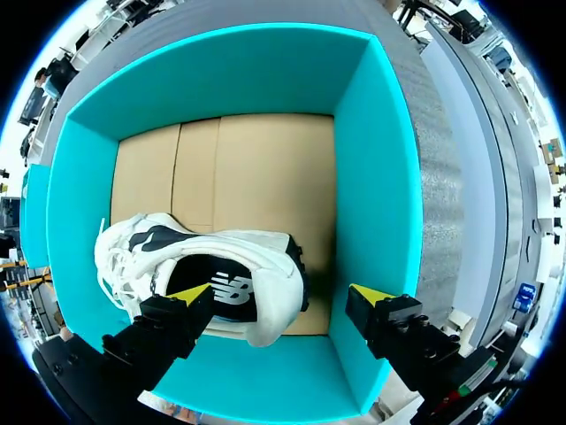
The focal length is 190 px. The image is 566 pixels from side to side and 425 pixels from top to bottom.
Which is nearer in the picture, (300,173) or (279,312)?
(279,312)

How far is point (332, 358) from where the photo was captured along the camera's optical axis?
6.05 inches

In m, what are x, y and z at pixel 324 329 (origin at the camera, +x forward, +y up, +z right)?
(0.203, -0.144, 0.054)

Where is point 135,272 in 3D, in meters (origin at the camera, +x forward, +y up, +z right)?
(0.110, -0.044, -0.116)

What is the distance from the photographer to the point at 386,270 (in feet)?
0.319

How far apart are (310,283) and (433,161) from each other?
10.48 inches

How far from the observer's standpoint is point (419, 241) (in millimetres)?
75

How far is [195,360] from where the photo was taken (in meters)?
0.137

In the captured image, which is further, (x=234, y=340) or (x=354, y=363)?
(x=234, y=340)

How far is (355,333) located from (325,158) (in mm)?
187

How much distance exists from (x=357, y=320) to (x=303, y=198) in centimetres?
14.5

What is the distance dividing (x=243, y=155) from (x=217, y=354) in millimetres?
233

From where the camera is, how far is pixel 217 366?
0.137 m

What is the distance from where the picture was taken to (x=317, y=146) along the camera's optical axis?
211mm

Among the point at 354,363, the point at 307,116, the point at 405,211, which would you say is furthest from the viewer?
the point at 307,116

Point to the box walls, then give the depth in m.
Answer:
(371, 177), 0.121 m

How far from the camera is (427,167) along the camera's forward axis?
0.214 metres

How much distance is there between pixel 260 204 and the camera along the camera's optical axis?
0.210 metres
